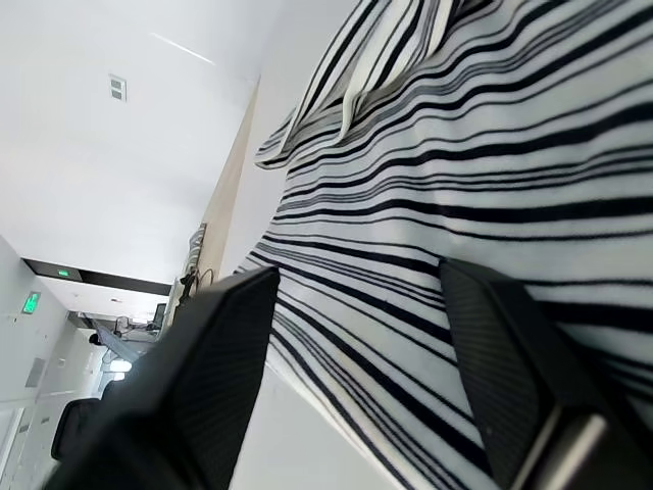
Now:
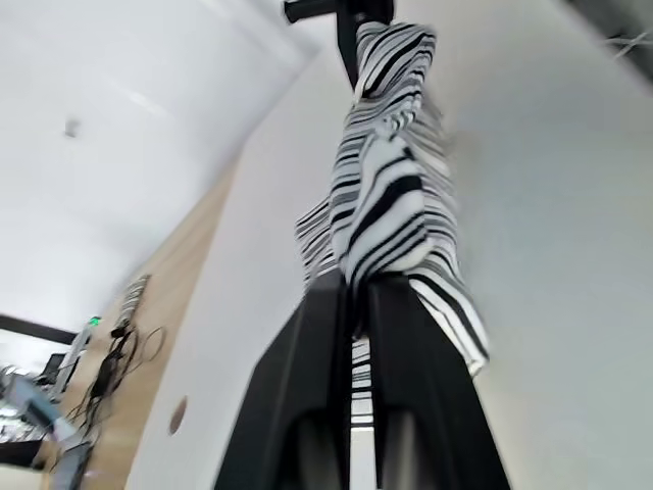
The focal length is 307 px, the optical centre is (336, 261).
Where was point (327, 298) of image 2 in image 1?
on the gripper
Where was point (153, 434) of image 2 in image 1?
hidden
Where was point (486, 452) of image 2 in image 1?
on the gripper
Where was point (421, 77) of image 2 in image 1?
moved
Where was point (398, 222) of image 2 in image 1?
moved
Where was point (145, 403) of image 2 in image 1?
hidden
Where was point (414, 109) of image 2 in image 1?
moved
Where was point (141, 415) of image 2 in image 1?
hidden
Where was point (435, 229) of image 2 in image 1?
moved
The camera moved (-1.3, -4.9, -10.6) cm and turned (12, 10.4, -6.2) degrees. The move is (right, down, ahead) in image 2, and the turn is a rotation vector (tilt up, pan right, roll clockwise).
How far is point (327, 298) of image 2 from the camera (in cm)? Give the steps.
Match in image 1: it moves with the camera, so can't triangulate
Estimated depth ≈ 7.3 cm
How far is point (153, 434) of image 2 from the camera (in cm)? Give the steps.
Match in image 1: hidden, so can't triangulate
Estimated depth ≈ 45.7 cm
